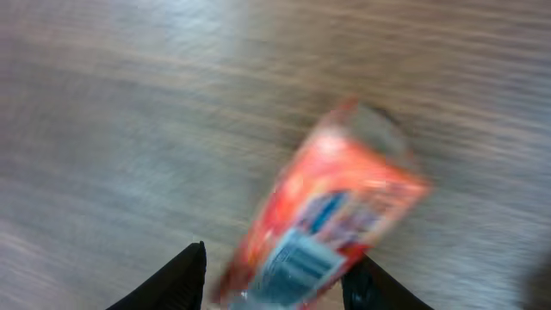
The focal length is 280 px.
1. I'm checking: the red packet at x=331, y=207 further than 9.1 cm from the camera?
no
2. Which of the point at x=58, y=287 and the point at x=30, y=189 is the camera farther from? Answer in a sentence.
I think the point at x=58, y=287.
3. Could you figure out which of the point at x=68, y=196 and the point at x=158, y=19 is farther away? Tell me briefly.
The point at x=68, y=196, by depth.
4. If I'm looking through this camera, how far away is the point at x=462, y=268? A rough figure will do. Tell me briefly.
Maybe 12 cm.
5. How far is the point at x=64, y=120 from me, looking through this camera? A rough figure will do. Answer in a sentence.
I'd say 15 cm.
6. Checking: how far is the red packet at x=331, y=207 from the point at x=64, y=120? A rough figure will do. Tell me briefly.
15 cm
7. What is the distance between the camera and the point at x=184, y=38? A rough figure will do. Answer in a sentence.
That's 11 cm.
